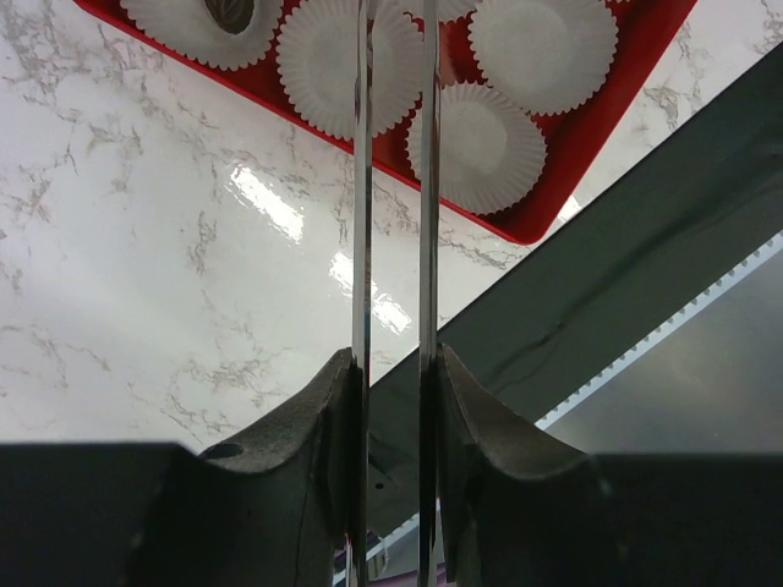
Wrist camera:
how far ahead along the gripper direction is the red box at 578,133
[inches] 6.2 in or so.
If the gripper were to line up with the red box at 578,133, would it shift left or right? Right, as far as I can tell.
